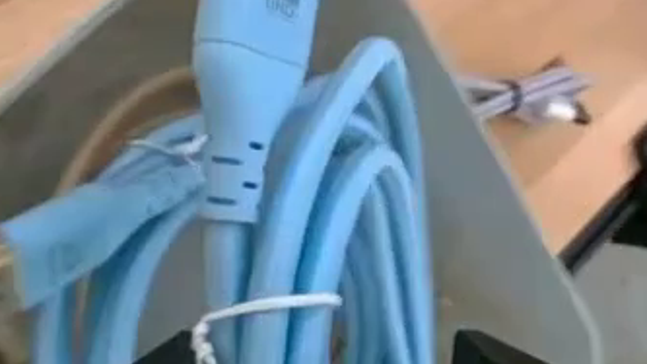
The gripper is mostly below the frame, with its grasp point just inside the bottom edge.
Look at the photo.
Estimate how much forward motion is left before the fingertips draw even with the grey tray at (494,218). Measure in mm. roughly 95 millimetres
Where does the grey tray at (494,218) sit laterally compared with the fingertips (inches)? right 2.4 inches
